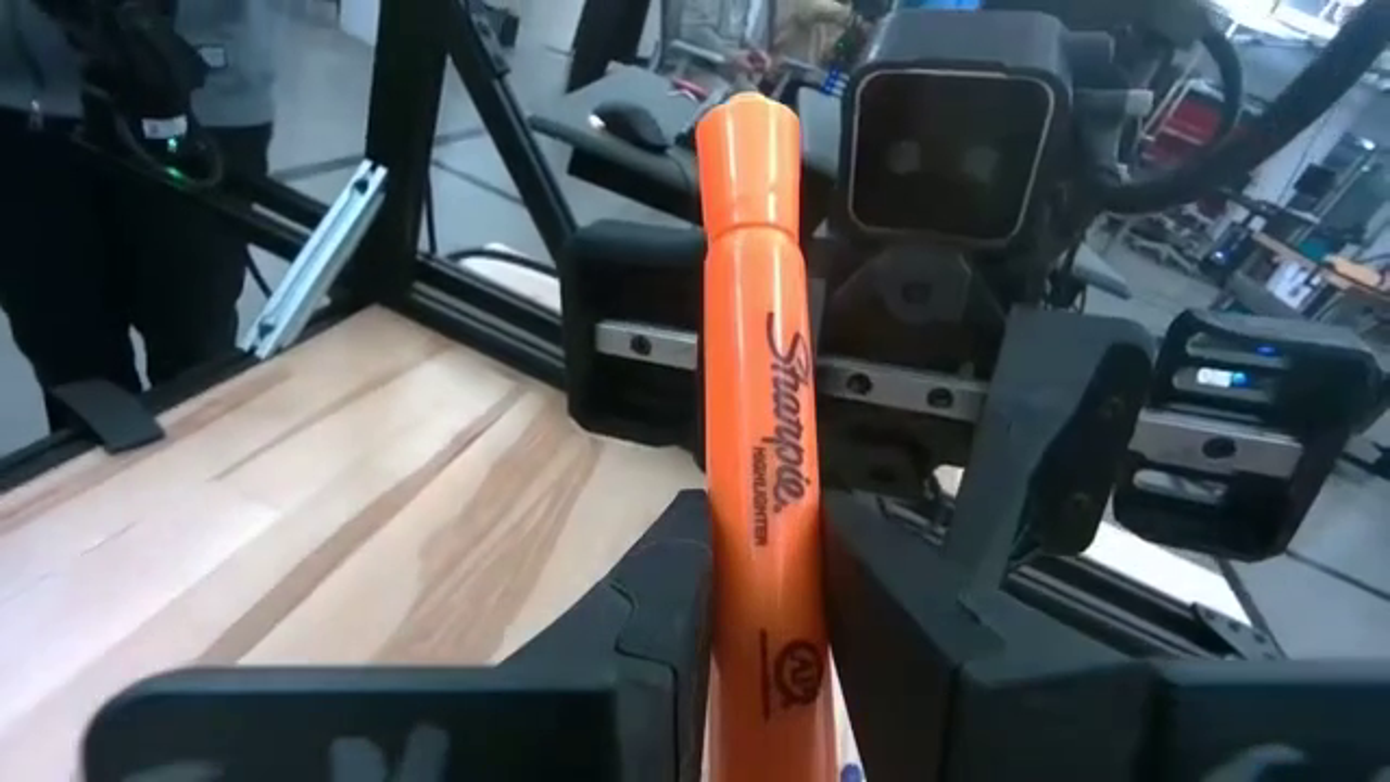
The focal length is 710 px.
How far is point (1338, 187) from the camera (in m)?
3.801
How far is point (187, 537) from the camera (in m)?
0.332
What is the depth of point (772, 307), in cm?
10.7
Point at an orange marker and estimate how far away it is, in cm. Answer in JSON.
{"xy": [769, 698], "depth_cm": 9.1}
